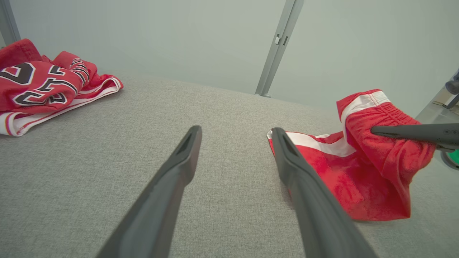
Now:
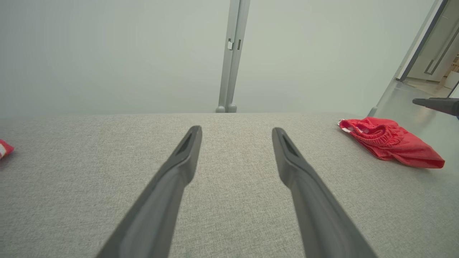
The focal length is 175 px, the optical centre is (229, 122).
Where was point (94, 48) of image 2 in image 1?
[166, 27]
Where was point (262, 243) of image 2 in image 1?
hidden
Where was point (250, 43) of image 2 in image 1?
[296, 40]
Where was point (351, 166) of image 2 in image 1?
hidden
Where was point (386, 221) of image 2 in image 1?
hidden
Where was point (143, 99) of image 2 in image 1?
[193, 76]
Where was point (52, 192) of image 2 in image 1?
[153, 116]
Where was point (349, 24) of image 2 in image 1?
[397, 36]
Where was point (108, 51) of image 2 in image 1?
[176, 30]
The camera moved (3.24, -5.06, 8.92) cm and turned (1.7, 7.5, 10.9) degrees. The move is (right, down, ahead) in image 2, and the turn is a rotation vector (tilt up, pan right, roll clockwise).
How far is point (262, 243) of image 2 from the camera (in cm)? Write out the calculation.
Match in image 1: hidden, so can't triangulate
Depth by eye ≈ 16.9 cm
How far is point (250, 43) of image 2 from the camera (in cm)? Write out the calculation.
Match in image 1: (296, 40)
Lens distortion: small
With the camera's turn undone = (296, 40) rotated by (-1.7, -7.5, -10.9) degrees = (255, 40)
Parallax in x = 255 - 250 = 5 px, too small to triangulate
Depth by eye ≈ 62.7 cm
